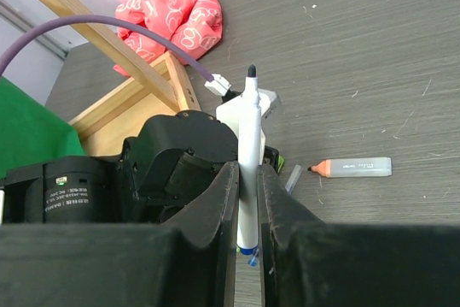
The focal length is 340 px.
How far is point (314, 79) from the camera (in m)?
0.52
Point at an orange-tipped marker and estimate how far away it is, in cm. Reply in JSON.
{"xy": [358, 167], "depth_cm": 41.1}
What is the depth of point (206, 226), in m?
0.08
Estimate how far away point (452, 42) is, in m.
0.45
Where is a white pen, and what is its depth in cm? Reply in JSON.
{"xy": [251, 113], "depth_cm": 13.8}
